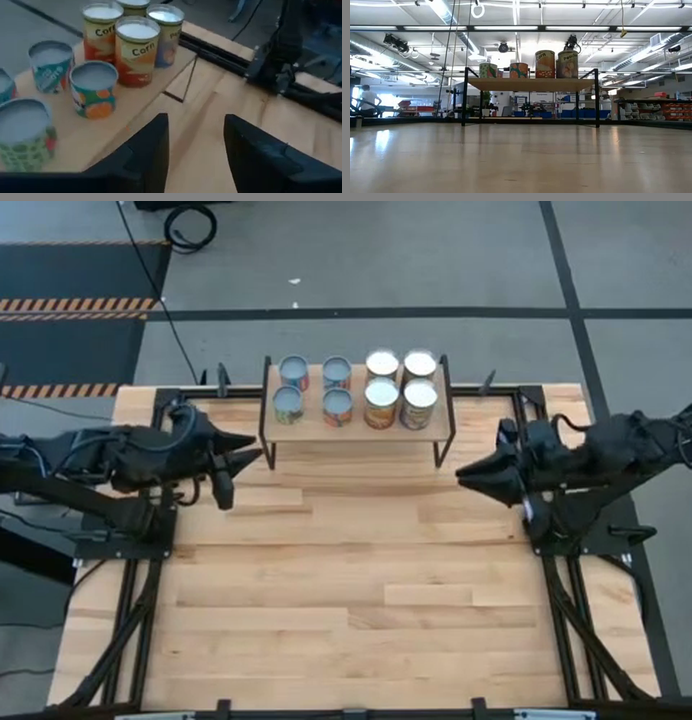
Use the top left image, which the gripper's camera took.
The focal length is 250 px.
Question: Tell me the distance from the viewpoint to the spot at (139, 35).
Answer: Somewhere near 36.1 cm.

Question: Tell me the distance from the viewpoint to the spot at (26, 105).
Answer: Somewhere near 29.3 cm.

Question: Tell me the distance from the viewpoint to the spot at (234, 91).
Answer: Somewhere near 70.3 cm.

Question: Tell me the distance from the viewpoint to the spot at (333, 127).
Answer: Somewhere near 66.4 cm.

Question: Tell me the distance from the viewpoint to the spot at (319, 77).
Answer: Somewhere near 234.7 cm.

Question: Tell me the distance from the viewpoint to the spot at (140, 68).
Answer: Somewhere near 39.4 cm.

